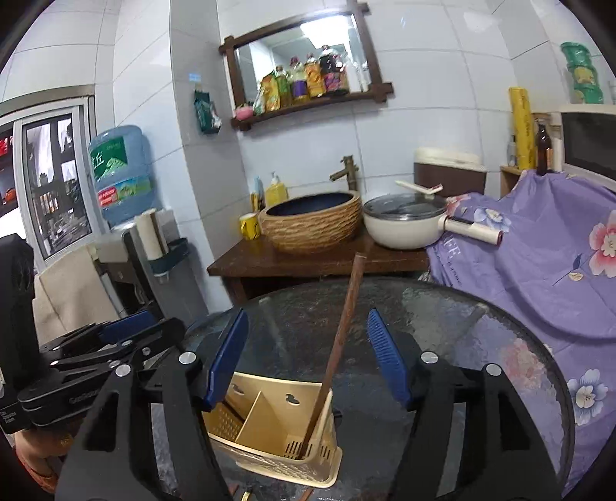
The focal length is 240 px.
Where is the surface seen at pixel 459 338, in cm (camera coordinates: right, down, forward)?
(27.2, 15.9, 33.9)

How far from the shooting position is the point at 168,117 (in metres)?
0.722

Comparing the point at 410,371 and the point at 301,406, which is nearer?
the point at 410,371

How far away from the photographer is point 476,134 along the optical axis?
78.3cm

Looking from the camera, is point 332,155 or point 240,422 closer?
point 240,422

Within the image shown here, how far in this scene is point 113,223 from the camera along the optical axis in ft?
2.478

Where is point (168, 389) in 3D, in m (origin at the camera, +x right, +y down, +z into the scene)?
(-0.048, 0.048, 0.061)

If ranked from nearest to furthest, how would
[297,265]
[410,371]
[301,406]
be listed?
[410,371], [301,406], [297,265]

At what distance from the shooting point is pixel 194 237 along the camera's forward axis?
0.922 meters

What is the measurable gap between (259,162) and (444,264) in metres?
0.962

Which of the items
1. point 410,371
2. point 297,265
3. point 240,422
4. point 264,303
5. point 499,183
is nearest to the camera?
point 410,371

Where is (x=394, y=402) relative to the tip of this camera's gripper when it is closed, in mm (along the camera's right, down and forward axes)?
(123, 182, 142)

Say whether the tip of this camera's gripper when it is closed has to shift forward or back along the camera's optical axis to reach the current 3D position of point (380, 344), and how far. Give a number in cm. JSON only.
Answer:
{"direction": "back", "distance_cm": 2.6}

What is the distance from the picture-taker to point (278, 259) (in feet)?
2.719

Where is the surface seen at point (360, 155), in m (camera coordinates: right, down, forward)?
(0.236, -0.424, 0.993)

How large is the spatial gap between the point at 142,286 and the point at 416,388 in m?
0.949

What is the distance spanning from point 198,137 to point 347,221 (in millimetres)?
697

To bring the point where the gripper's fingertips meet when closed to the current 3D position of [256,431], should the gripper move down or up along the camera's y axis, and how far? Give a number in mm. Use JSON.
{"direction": "down", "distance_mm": 137}

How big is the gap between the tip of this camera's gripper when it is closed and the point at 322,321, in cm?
37.6

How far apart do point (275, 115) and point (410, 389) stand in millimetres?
1130

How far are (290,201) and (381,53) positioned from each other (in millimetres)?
827

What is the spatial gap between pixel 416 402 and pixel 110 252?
1.049 metres

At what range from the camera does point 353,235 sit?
85.4cm

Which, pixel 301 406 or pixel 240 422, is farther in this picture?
pixel 240 422

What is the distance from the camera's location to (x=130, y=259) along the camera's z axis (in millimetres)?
688

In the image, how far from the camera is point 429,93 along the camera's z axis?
0.779m

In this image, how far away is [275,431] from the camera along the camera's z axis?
0.666 ft
